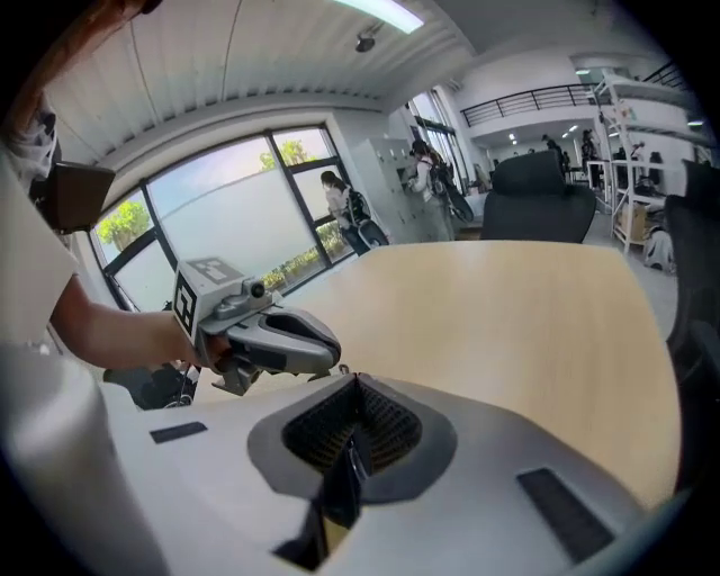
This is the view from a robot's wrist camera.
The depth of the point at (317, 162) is 7 ft.
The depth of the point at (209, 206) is 5 ft.
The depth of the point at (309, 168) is 7 ft.
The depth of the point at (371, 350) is 1 ft.
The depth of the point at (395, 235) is 8 ft.
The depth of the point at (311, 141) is 7 ft.
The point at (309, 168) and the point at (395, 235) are 5 ft apart.
